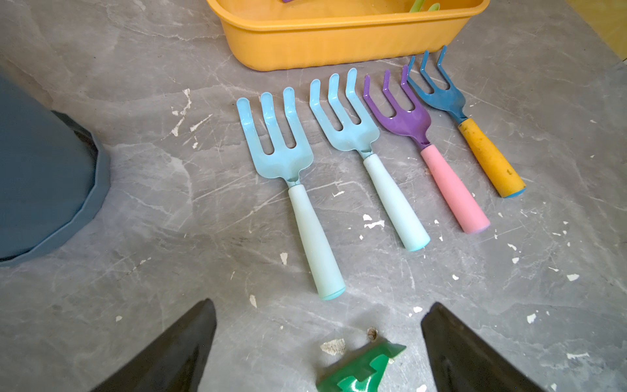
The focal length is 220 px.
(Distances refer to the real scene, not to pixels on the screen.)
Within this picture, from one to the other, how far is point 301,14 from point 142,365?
1.283ft

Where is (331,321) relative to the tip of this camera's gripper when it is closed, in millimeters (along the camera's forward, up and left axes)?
(104, -62, -15)

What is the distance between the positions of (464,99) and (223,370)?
404 mm

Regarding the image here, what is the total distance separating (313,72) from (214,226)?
221 millimetres

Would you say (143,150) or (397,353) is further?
(143,150)

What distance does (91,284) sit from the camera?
18.4 cm

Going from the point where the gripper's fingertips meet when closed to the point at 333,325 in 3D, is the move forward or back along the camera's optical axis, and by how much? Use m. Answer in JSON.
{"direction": "forward", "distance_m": 0.104}

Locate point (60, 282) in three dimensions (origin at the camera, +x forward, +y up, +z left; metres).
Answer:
(0.181, -0.072, 0.211)

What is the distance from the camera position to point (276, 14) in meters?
0.32

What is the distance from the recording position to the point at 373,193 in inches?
9.76

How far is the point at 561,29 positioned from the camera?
0.41 m

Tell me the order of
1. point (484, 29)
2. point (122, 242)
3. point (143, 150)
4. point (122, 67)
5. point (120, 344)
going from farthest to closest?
point (484, 29), point (122, 67), point (143, 150), point (122, 242), point (120, 344)

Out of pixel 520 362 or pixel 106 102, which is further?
pixel 106 102

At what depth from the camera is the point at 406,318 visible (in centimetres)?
20.9

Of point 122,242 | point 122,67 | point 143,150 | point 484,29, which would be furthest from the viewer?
point 484,29

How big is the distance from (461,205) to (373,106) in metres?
0.15

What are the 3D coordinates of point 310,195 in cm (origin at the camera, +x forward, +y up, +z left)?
(23.6, -0.6, 0.6)

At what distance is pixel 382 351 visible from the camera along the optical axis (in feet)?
0.61

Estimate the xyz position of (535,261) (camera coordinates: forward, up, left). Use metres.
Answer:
(0.248, -0.077, -0.250)

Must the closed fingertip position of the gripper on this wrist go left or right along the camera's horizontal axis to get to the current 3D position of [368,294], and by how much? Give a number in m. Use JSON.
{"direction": "right", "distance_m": 0.051}

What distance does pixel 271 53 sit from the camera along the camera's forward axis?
25.4 centimetres

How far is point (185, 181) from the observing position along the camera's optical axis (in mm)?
223

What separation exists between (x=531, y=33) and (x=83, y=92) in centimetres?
68.5

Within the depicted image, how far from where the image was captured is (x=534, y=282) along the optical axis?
0.24 meters

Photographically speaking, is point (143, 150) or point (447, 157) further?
point (447, 157)

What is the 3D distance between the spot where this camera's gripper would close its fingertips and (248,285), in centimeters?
12.5

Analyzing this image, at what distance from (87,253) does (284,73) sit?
0.27 meters
